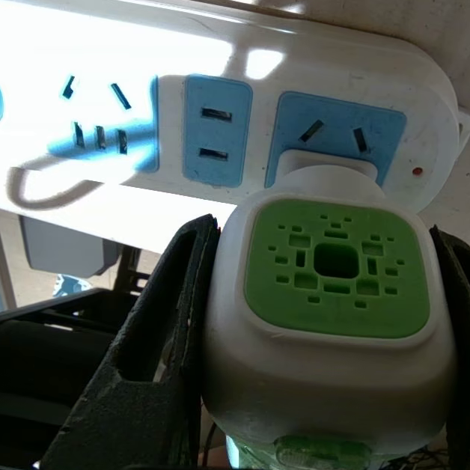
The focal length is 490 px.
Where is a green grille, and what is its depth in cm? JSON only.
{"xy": [335, 280], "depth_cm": 8.8}
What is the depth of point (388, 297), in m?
0.087
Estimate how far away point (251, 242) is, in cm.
9.2
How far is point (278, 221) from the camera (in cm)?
9.5
